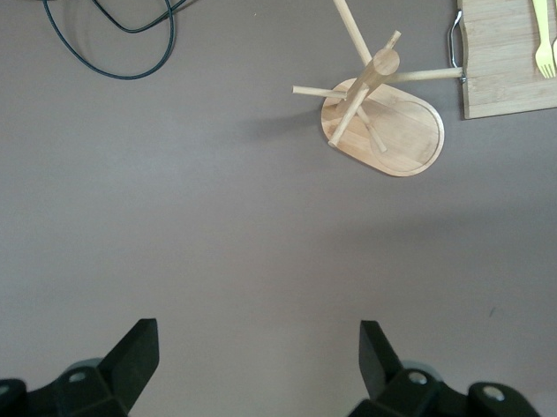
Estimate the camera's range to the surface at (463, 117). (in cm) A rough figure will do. 59 cm.
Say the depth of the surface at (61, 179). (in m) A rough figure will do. 0.63 m.
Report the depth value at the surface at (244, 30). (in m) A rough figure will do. 0.59 m.
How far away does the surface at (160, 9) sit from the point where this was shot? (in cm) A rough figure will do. 59 cm.
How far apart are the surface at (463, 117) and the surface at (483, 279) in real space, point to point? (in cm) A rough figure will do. 30 cm.
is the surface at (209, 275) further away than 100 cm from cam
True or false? False.
